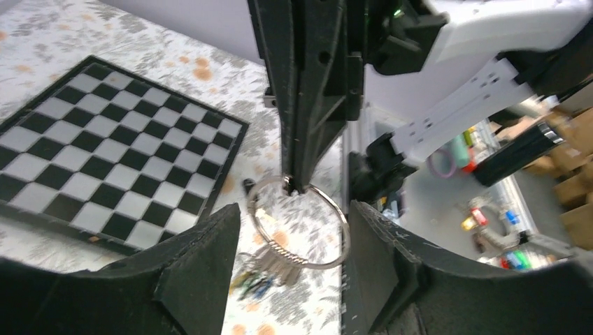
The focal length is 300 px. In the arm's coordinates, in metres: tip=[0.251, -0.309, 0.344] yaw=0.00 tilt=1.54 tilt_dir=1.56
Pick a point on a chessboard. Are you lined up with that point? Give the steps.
Chessboard: pixel (118, 149)
Spot straight below the gripper: (209, 328)
Error right in the picture: about -0.183 m
Error up in the picture: about 0.235 m
Picture right, in the arm's axes = (cos(yaw), sin(yaw)) = (cos(0.00), sin(0.00)) = (1.000, 0.000)
Picture up, in the arm's axes = (-sin(yaw), cos(yaw)) = (0.000, 1.000)
Move = error right * picture right + error up * picture up = -0.183 * (1.000, 0.000) + 0.235 * (0.000, 1.000) = (-0.183, 0.235) m
New position = tip + move = (0.251, -0.309) + (-0.183, 0.235) = (0.068, -0.074) m
Distance to move = sqrt((-0.183)^2 + 0.235^2) = 0.298 m
Lined up (within 0.02 m)? 0.298 >= 0.02, so no
